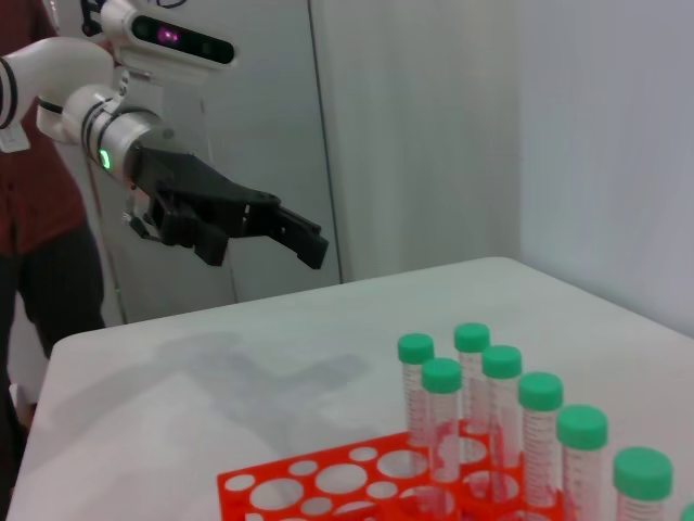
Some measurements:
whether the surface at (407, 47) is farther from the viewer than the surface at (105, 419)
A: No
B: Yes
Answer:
B
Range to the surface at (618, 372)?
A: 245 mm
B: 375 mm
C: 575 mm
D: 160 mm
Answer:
C
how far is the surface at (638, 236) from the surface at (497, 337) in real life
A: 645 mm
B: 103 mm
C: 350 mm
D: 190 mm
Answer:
D
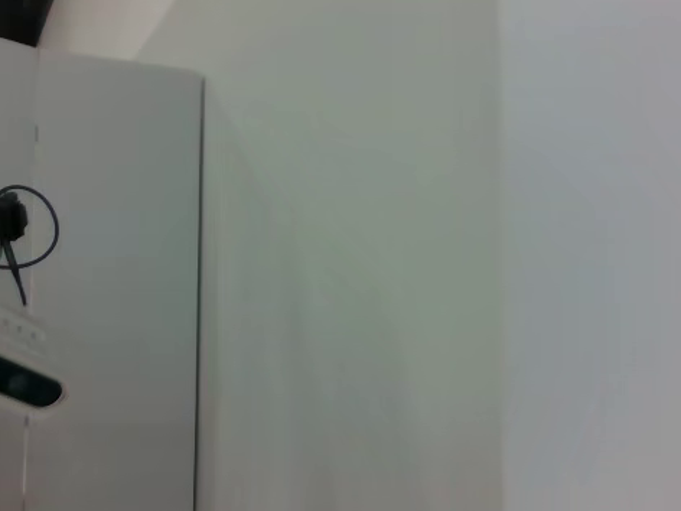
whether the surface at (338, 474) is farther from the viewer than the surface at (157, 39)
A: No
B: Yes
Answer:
A
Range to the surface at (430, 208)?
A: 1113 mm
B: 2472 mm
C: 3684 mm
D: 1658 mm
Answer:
A
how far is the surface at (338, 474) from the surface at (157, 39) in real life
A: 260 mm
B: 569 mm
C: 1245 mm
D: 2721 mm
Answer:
C
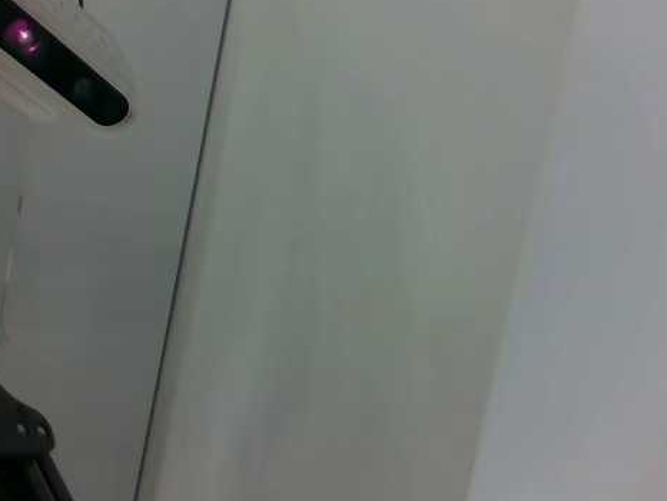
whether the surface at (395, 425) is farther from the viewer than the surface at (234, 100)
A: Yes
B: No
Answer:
B
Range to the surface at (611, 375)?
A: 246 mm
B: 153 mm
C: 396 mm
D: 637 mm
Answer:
D
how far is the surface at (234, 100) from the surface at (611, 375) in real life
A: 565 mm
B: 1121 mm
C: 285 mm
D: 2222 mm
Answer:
B
